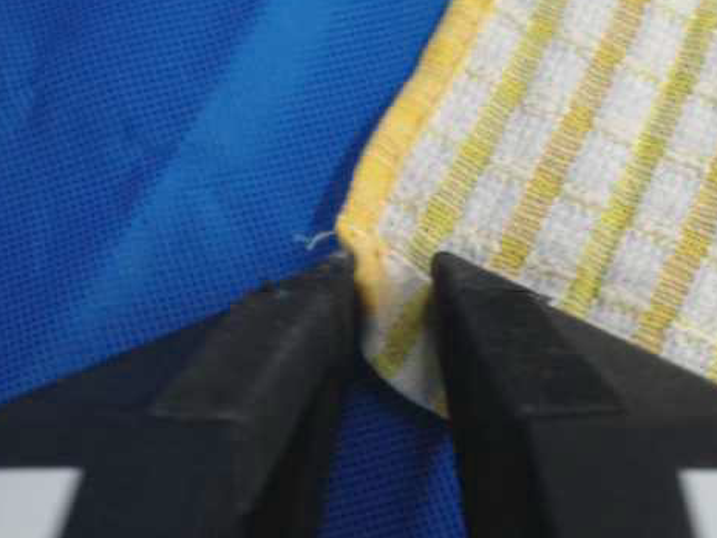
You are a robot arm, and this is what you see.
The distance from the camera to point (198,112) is 17 cm.
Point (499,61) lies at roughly 17 cm from the camera.
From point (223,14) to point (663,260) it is 9 cm.
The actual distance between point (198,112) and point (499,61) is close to 5 cm.
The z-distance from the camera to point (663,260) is 16 cm.
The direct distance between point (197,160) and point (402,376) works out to 5 cm.
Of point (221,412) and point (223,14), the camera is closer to point (221,412).
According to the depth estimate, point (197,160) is 17 cm from the camera.
